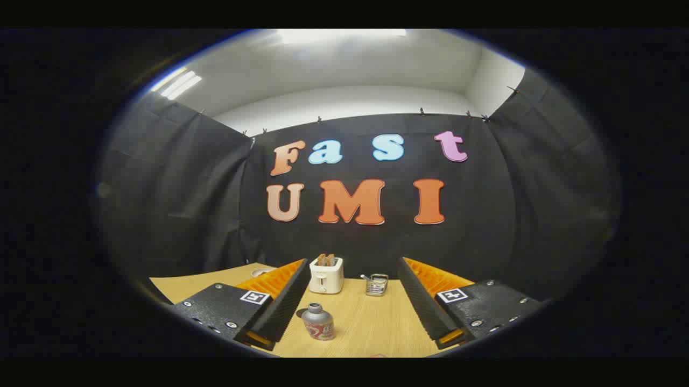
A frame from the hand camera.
Tell me how far it is between point (342, 136) and point (451, 125).
A: 243 millimetres
B: 1149 millimetres
C: 408 millimetres
D: 684 millimetres
D: 684 millimetres
Tell me how far it is between the white toaster seen at (326, 274) and point (317, 290).
A: 31 millimetres
B: 91 millimetres
C: 53 millimetres
D: 18 millimetres
B: 91 millimetres
Tell me how far it is between point (282, 183) and point (301, 164).
A: 181 millimetres
B: 308 millimetres
C: 107 millimetres
A: 181 millimetres
Tell me how far it is between point (417, 257) and point (354, 120).
A: 989 millimetres
B: 265 millimetres
C: 512 millimetres
D: 1911 millimetres
A: 989 millimetres
